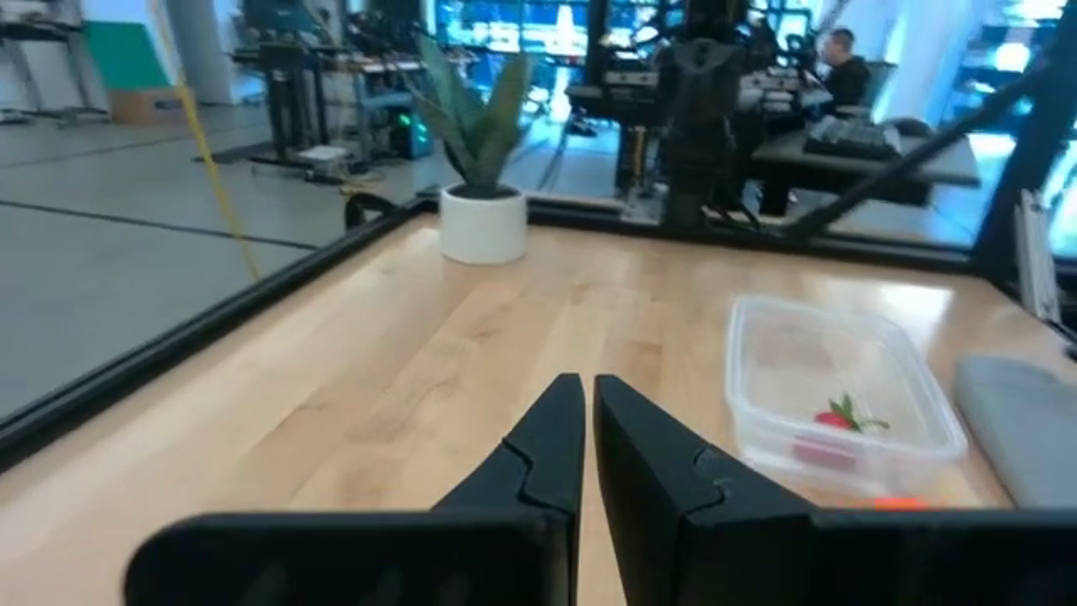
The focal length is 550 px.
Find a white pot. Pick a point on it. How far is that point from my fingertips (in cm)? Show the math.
Where the fingertips would meet: pixel (593, 403), depth ≈ 11.0 cm
White pot: pixel (483, 224), depth ≈ 58.2 cm
Forward = object depth - fingertip depth = 58.2 - 11.0 = 47.2 cm
Right of the fingertips ≈ -7.3 cm
Down from the fingertips ≈ -10.8 cm
Total distance = √(forward² + right² + down²) = √(47.2² + (-7.3)² + (-10.8)²) = 49.0 cm
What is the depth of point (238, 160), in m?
4.14
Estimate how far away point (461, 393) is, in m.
0.38
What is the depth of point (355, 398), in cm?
37.2
